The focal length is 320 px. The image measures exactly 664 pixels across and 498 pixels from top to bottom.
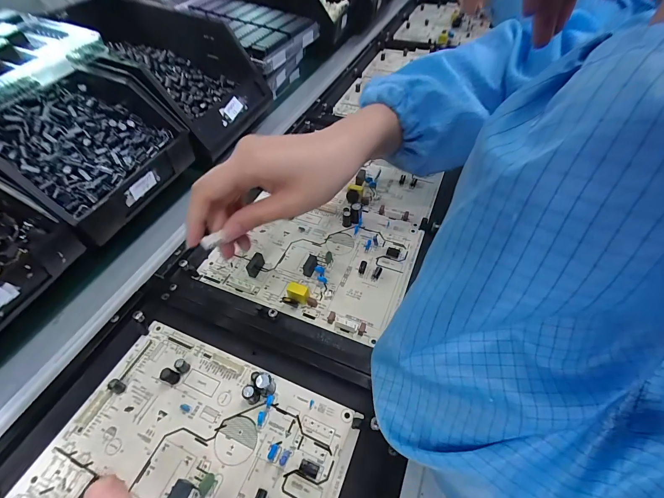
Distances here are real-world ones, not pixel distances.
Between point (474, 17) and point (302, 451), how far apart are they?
89.6 centimetres

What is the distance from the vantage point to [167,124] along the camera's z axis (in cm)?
34.0

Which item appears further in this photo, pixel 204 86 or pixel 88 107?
pixel 204 86

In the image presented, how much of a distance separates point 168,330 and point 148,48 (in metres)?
0.407

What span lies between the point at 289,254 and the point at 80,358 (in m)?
0.197

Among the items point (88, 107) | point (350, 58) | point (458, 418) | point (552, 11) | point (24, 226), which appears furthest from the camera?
point (350, 58)

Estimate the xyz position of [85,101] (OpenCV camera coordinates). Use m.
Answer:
(-0.258, -0.155, 0.332)

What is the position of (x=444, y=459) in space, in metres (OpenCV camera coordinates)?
(0.051, 0.096, 0.144)

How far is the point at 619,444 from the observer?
13.0cm

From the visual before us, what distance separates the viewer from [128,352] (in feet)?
0.878

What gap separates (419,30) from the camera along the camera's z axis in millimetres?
757

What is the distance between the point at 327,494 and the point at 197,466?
9.1cm

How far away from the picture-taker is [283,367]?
25.6 cm

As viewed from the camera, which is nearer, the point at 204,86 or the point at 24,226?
the point at 24,226

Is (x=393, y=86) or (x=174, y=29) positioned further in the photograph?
(x=174, y=29)

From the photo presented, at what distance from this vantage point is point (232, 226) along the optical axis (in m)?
0.233

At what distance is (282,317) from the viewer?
0.932 ft

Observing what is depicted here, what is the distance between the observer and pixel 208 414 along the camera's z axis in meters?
0.238

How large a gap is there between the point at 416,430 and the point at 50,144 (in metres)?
0.395

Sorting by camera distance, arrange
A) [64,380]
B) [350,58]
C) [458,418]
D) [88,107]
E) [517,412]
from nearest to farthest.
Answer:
1. [517,412]
2. [458,418]
3. [64,380]
4. [88,107]
5. [350,58]

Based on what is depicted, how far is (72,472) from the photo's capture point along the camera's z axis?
217mm

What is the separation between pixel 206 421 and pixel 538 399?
217 mm

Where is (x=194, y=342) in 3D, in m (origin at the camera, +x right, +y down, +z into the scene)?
(-0.119, 0.081, 0.274)
